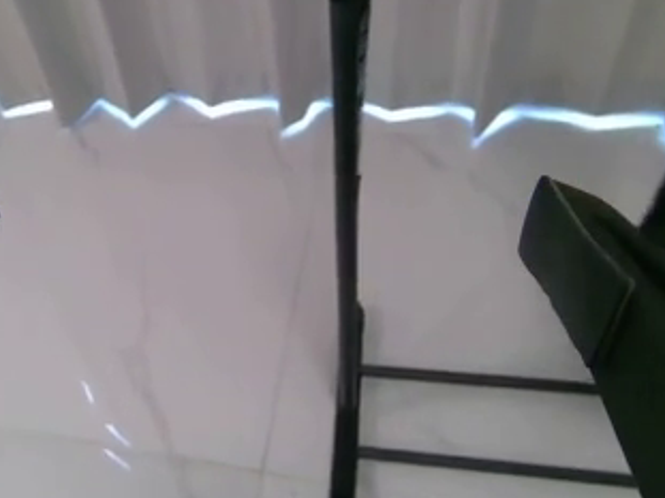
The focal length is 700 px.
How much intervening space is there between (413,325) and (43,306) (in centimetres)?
67.1

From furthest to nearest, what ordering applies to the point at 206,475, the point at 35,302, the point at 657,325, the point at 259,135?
the point at 259,135 > the point at 35,302 > the point at 206,475 > the point at 657,325

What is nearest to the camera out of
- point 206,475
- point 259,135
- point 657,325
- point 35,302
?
point 657,325

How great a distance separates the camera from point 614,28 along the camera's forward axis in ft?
4.616

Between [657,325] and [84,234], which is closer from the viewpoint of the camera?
[657,325]

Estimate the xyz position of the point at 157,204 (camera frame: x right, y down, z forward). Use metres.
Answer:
(-0.363, -0.092, 1.406)

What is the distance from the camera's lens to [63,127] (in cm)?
154.4

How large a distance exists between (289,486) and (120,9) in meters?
0.986

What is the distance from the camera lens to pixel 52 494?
3.391 ft

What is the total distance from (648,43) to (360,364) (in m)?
0.835

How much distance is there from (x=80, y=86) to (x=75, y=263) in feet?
1.538

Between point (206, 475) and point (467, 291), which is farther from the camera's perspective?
point (467, 291)

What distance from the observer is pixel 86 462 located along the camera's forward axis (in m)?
1.068

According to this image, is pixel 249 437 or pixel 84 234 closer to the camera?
pixel 249 437

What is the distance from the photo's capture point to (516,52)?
1453mm

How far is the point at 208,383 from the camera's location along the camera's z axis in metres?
1.162

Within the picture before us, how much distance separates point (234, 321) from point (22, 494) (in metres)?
0.447

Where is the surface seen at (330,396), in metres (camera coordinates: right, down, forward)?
(-0.009, 0.238, 1.159)

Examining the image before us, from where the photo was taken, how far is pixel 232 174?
1.461m

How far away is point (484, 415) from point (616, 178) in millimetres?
592

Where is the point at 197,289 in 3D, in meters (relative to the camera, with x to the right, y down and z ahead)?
(-0.252, 0.076, 1.280)

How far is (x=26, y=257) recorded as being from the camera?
1.315m

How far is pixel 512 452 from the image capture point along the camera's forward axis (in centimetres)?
111.1
